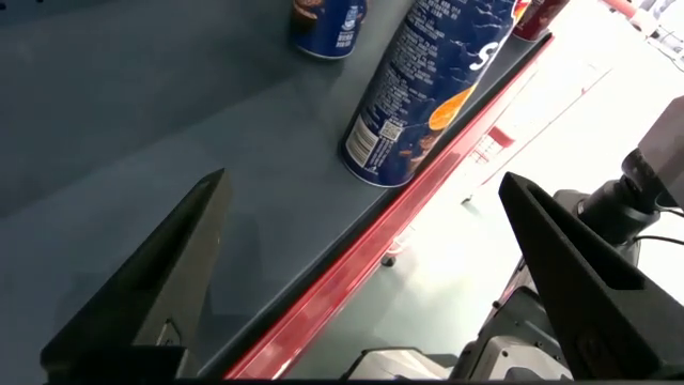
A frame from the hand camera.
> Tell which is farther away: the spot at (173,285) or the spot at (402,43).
the spot at (402,43)
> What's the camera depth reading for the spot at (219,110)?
26.4 cm
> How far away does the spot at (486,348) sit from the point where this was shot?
43.1 cm
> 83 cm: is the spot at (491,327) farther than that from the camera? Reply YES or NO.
NO
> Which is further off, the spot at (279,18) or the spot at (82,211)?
the spot at (279,18)
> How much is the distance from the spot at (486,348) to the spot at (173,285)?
44.3 cm
